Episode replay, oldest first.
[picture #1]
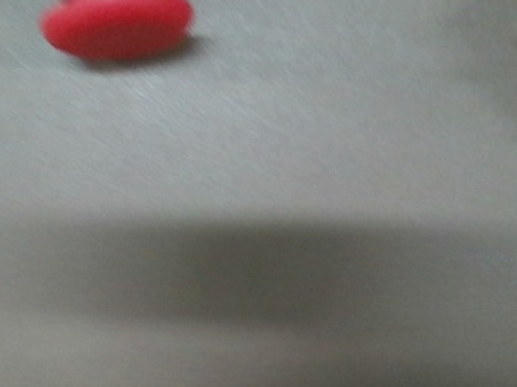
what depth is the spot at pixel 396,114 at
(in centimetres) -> 17.4 cm
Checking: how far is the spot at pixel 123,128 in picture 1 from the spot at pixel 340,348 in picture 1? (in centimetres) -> 9.2 cm
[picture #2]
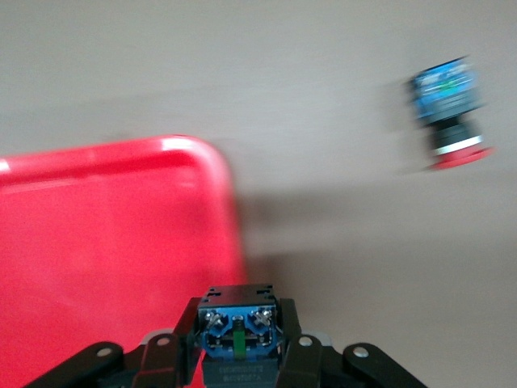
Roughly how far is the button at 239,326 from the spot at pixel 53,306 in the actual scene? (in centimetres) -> 23.5 cm
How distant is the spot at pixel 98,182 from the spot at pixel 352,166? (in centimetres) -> 21.6 cm
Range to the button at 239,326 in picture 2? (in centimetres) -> 13.8 cm
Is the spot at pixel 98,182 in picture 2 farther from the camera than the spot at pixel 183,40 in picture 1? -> yes
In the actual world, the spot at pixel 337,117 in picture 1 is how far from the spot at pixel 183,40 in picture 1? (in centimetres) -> 4.9 cm
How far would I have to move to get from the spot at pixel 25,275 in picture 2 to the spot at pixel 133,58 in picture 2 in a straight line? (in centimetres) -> 21.5 cm
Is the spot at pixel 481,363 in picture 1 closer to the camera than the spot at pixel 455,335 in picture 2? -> yes
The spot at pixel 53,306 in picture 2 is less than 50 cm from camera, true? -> yes
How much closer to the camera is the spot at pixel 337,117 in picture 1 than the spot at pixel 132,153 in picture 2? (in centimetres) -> 7.8 cm
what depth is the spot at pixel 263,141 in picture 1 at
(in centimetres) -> 17.3 cm
